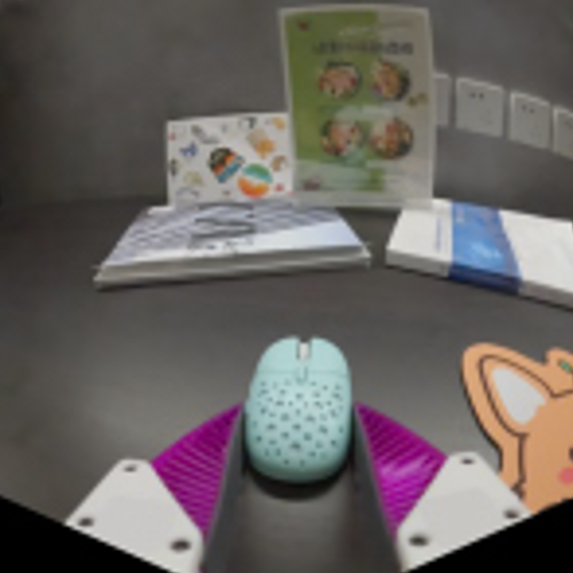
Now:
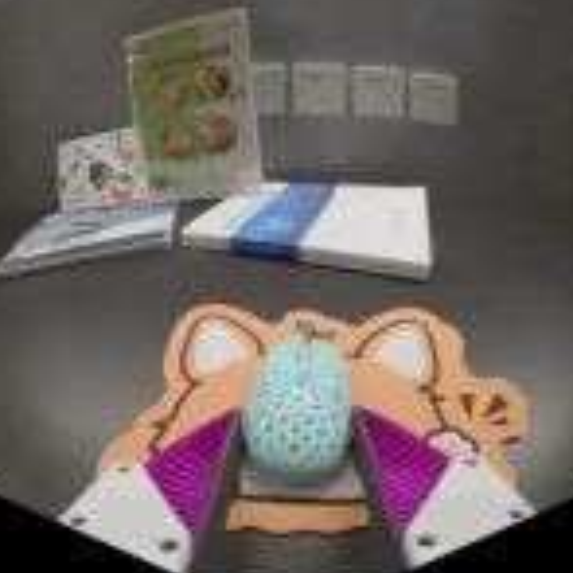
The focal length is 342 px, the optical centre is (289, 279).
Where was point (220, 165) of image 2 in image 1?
[388, 173]
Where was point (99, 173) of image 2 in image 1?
[223, 162]
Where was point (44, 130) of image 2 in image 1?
[137, 106]
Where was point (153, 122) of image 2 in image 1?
[313, 112]
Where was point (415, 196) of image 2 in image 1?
[566, 230]
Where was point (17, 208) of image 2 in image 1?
[92, 193]
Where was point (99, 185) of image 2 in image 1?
[222, 176]
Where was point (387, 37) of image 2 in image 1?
[537, 68]
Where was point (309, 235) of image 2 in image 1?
[521, 267]
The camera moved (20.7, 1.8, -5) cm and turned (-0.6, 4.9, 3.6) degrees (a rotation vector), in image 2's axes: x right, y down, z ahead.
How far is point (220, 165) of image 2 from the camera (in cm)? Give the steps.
Same point in image 1: (388, 173)
Lens distortion: too large to triangulate
Depth by eye ≈ 52.6 cm
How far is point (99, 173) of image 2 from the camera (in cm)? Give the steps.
Same point in image 1: (223, 162)
Lens distortion: too large to triangulate
Depth by eye ≈ 56.8 cm
